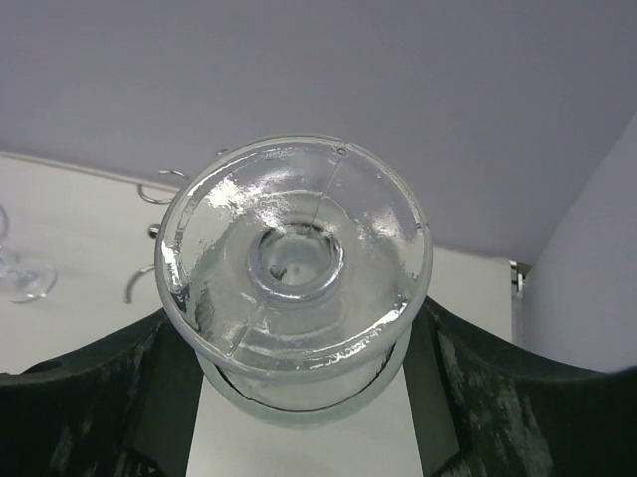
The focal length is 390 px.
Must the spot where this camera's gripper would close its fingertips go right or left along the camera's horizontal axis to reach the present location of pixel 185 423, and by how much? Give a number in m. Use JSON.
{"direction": "left", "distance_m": 0.034}

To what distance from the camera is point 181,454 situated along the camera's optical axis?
11.2 centimetres

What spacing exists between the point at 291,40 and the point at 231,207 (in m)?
0.431

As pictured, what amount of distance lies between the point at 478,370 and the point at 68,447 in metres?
0.072

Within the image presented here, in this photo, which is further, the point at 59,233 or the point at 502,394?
the point at 59,233

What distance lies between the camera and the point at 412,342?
123mm

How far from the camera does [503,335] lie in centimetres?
53.1

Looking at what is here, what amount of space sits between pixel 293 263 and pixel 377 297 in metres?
0.021

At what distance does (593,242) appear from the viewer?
0.439 metres

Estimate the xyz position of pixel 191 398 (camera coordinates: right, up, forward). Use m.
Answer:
(-0.040, -0.049, 0.120)

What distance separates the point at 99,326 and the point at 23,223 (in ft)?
0.937

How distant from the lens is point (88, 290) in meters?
0.576

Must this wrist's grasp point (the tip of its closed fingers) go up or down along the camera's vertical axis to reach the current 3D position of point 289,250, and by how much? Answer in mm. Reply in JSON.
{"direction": "up", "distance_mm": 17}

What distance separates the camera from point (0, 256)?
613mm

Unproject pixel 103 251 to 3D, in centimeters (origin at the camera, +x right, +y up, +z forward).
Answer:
(-35.2, -1.8, 62.5)

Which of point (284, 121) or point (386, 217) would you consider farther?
point (284, 121)

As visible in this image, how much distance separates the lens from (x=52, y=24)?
0.545 meters

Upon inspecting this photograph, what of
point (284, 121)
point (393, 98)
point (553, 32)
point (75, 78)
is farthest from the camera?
point (75, 78)

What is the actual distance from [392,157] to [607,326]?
0.314 metres

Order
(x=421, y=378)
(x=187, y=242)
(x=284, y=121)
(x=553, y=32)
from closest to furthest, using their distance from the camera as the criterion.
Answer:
(x=187, y=242)
(x=421, y=378)
(x=553, y=32)
(x=284, y=121)

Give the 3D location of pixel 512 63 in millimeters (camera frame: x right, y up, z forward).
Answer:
(201, 187, 407)

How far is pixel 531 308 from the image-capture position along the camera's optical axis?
0.563m

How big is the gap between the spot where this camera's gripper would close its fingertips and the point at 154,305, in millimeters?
478

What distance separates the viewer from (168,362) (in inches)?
4.02

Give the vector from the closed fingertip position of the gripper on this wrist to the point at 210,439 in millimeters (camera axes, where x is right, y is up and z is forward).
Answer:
(-121, -208, 294)

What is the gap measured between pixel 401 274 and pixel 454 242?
56.8 cm

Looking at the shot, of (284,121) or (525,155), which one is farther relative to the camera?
(284,121)
